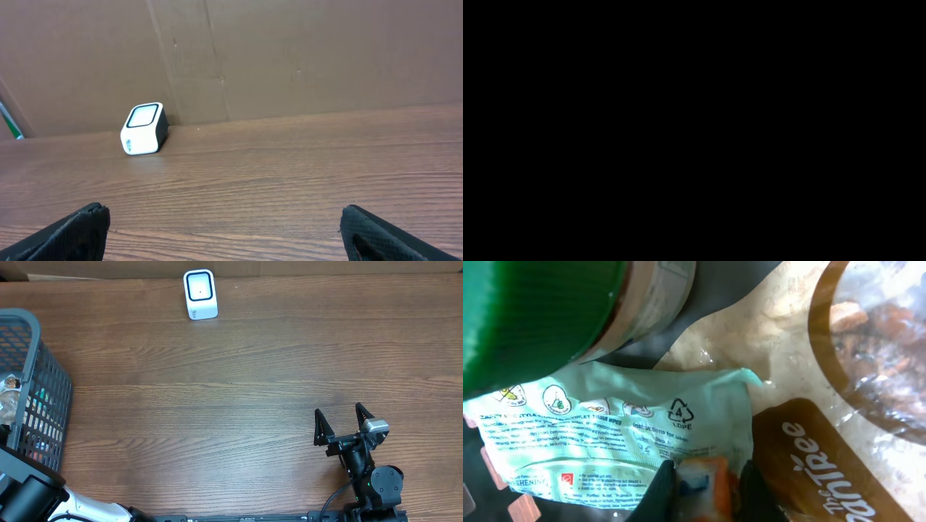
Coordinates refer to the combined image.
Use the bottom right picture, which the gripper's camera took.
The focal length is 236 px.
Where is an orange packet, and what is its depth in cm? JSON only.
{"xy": [705, 487], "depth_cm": 7.0}
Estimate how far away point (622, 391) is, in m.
0.091
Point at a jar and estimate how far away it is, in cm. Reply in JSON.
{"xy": [644, 297], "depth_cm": 5.8}
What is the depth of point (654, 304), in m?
0.067
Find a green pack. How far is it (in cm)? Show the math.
Position in the image: (608, 435)
Edges: (479, 430), (752, 442)
Apparent size = sqrt((752 - 479)**2 + (442 - 430)**2) = 273 px
Real size ~ 11.1 cm
Depth = focal length * real size / apparent size = 236 * 11.1 / 273 = 9.6 cm
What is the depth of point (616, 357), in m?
0.113
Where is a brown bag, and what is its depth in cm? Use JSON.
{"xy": [810, 456], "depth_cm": 8.2}
